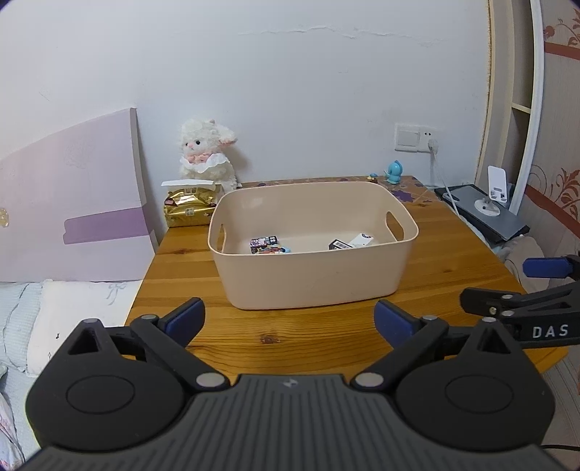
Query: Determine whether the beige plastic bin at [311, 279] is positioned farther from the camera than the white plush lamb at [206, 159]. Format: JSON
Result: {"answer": false}
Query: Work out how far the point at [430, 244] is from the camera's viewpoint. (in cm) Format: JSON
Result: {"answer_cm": 51.7}
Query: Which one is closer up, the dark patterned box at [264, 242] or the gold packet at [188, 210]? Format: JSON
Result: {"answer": "dark patterned box"}
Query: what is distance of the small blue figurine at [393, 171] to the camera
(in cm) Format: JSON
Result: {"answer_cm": 76.0}
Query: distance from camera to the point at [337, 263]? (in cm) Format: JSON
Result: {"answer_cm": 33.3}
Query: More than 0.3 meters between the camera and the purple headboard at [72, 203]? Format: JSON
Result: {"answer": true}
